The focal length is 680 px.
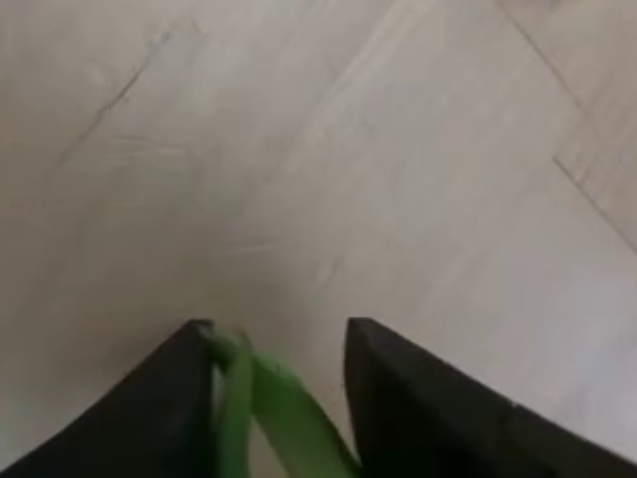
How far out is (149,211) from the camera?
0.095 meters

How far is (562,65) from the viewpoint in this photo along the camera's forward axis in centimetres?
12.7

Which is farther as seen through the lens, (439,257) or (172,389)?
(439,257)

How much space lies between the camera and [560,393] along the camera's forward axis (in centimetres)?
15.7

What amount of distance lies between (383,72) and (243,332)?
4.7 centimetres

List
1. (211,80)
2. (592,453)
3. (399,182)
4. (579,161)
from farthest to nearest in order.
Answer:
1. (579,161)
2. (399,182)
3. (211,80)
4. (592,453)

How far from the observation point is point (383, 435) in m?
0.089

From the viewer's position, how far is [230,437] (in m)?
0.096

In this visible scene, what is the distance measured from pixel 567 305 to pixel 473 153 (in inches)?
1.79

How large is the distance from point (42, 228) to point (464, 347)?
8.5 centimetres

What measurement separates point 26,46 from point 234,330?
0.054 m

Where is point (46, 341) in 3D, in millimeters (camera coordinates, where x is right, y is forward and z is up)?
(-39, 93, -15)

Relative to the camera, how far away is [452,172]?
0.399ft

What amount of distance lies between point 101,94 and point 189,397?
4.1 cm

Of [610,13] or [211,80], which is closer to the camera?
[211,80]

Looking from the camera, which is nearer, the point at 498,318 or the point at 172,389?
the point at 172,389

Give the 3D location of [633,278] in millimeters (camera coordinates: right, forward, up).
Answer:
(67, 157, -8)

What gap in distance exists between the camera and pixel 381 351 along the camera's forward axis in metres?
0.093

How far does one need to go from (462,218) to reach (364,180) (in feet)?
0.077

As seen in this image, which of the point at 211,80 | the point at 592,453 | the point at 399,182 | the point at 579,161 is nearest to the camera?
the point at 592,453

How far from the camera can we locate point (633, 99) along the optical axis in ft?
0.455

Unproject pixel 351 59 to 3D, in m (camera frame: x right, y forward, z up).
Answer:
(0.005, 0.104, 0.027)

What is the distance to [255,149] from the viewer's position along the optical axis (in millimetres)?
101
